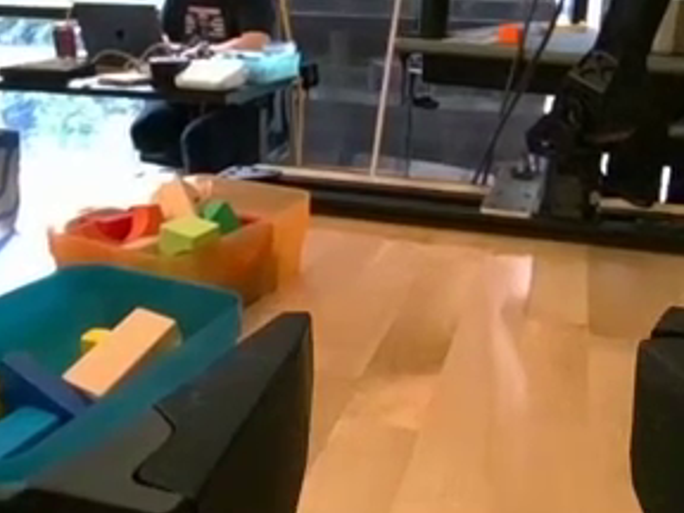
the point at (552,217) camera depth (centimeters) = 75
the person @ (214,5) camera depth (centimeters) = 253
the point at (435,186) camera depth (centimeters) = 85
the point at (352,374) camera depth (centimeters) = 49
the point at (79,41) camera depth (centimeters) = 255
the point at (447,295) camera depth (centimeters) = 61
